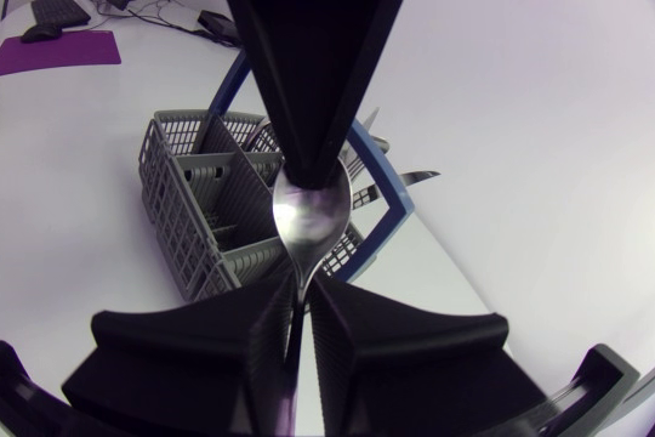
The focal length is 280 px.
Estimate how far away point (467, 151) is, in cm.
58.7
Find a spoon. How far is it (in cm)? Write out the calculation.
Location: (313, 216)
Endpoints: (279, 237), (344, 231)
Apparent span = √((344 - 279)² + (237 - 231)²) = 65 px
Actual span ≈ 2.4 cm
Depth = focal length · actual span / apparent span = 280 · 2.4 / 65 = 10.3 cm
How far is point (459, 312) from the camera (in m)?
0.497
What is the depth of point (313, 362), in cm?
27.4
